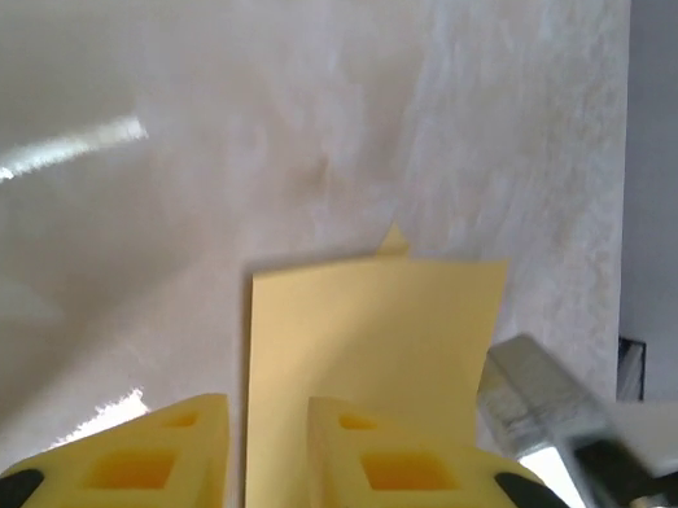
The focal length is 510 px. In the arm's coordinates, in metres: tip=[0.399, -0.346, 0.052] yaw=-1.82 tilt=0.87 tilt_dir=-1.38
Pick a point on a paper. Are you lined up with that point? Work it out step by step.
Paper: at (381, 333)
Going straight down, the gripper lands at: (164, 371)
Error right in the image ≈ 0.088 m
Error up in the image ≈ -0.011 m, ignoring height (the point only appears above the landing spot because of the viewpoint)
Image right, in the arm's axes = (cos(yaw), sin(yaw)) = (cos(-1.82), sin(-1.82)) = (-0.247, -0.969)
Image up, in the arm's axes = (-sin(yaw), cos(yaw)) = (0.969, -0.247)
Move = error right × image right + error up × image up = 0.088 × (-0.247, -0.969) + (-0.011) × (0.969, -0.247) = (-0.032, -0.083) m
New position = tip + move = (0.399, -0.346) + (-0.032, -0.083) = (0.367, -0.429) m
Distance to move = √((-0.032)² + (-0.083)²) = 0.089 m
Lined up (within 0.02 m)? 0.089 ≥ 0.02, so no
